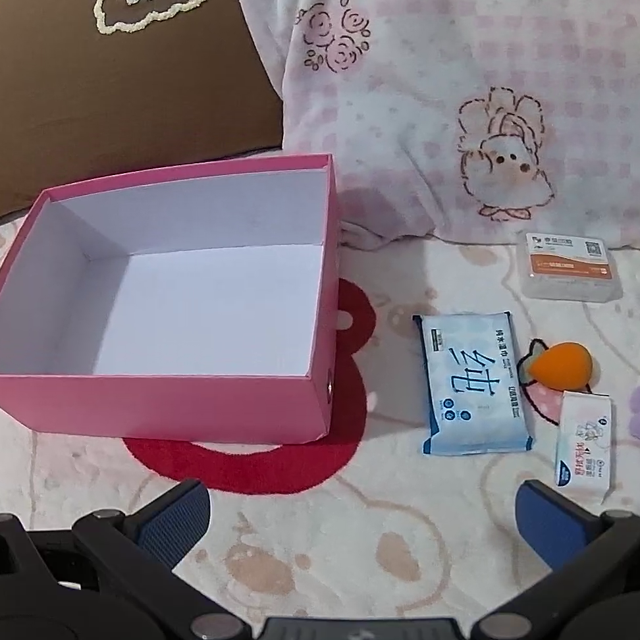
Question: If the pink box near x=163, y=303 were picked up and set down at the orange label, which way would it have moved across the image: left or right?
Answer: right

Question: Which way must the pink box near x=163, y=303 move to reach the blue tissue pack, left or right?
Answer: right

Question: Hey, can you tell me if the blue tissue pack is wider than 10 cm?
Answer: no

